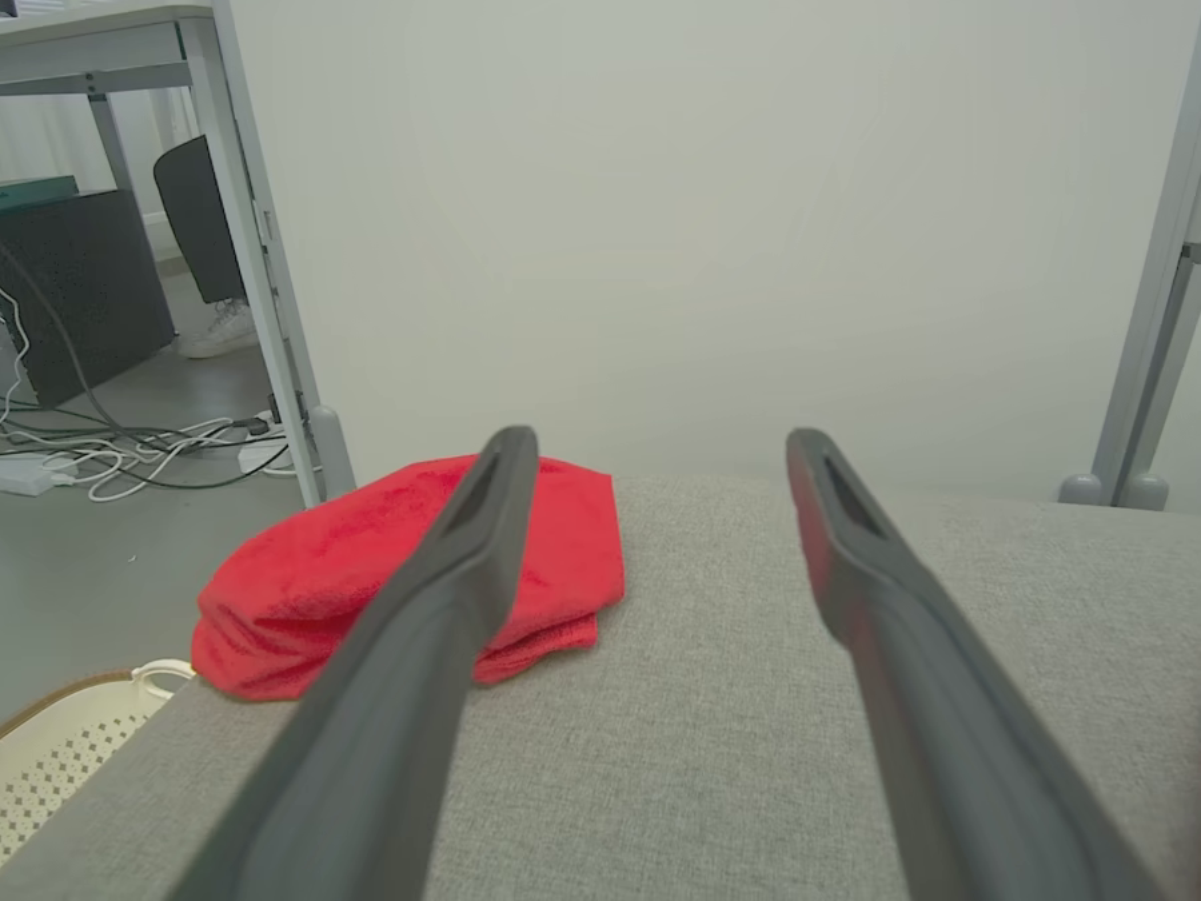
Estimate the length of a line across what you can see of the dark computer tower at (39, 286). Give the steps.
Actual size ≈ 45.0 cm
Edge pixels: (16, 208), (72, 395)
Apparent size = √((72 − 16)² + (395 − 208)²) = 195 px
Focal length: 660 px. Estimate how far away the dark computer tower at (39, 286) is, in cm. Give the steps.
Depth = focal length × actual size ÷ apparent size = 660 × 45.0 ÷ 195 = 152.3 cm
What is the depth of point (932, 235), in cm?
64.0
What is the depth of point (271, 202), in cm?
79.5
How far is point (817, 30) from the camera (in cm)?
59.2
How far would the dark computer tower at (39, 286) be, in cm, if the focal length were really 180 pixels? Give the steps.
Depth = focal length × actual size ÷ apparent size = 180 × 45.0 ÷ 195 = 41.5 cm
